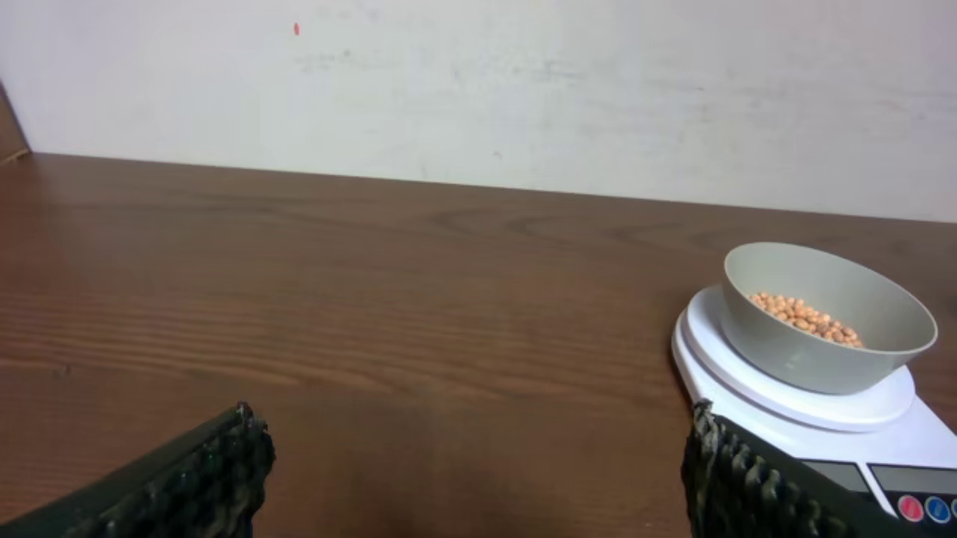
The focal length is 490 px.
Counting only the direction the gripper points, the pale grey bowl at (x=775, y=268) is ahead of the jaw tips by 0.251 meters.
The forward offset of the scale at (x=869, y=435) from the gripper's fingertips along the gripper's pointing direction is 0.143 meters.
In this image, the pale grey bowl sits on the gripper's right.
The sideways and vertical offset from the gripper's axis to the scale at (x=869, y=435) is 0.231 meters right and 0.142 meters down.
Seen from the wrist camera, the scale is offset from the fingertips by 0.231 meters right.
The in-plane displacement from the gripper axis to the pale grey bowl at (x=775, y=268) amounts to 0.217 meters right and 0.084 meters down.
